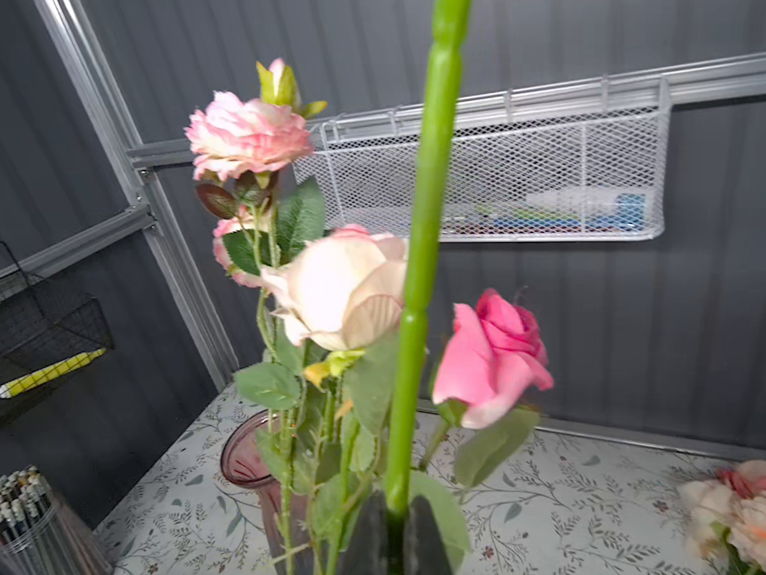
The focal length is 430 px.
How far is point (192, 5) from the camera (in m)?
0.618
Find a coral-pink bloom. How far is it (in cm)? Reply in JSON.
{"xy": [494, 358], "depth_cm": 18.5}
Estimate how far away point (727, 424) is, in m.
0.582
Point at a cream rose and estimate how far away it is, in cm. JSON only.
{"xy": [337, 291], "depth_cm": 18.6}
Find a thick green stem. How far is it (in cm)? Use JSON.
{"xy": [414, 323], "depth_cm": 7.6}
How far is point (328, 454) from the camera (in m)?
0.240
